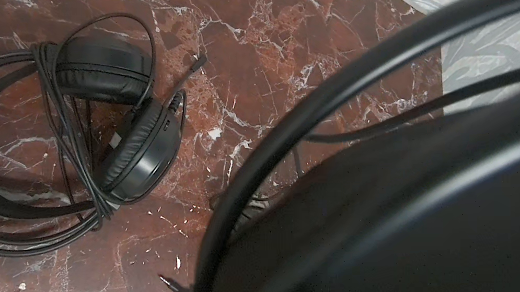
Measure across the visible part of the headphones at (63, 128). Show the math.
Actual size ≈ 17.0 cm
Endpoints: (33, 46), (99, 226)
Size in the image = √((99 − 33)² + (226 − 46)²) = 192 px
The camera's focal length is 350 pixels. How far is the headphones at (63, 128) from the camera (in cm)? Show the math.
Depth = focal length × actual size ÷ size in the image = 350 × 17.0 ÷ 192 = 31.0 cm
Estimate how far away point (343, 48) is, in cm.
64.0
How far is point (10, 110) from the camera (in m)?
0.36
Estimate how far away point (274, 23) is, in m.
0.57
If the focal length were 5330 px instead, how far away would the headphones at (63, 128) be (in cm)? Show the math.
Depth = focal length × actual size ÷ size in the image = 5330 × 17.0 ÷ 192 = 471.9 cm
